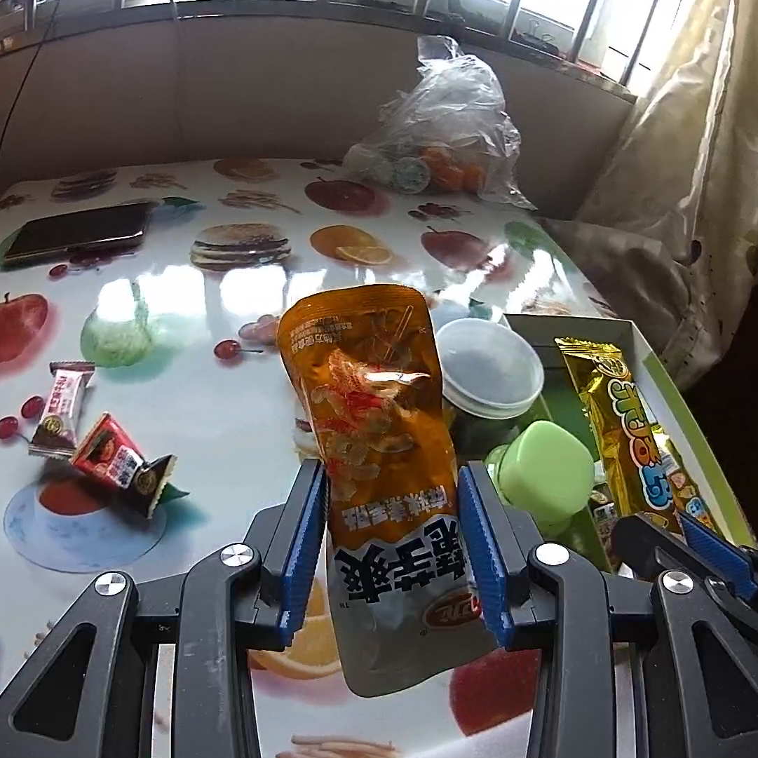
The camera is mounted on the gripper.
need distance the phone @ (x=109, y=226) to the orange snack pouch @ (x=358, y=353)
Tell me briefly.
36.6 cm
